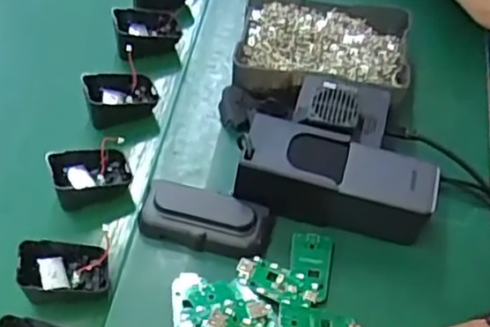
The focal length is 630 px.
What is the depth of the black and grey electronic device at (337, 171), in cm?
51.1
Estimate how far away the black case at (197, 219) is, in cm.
51.6
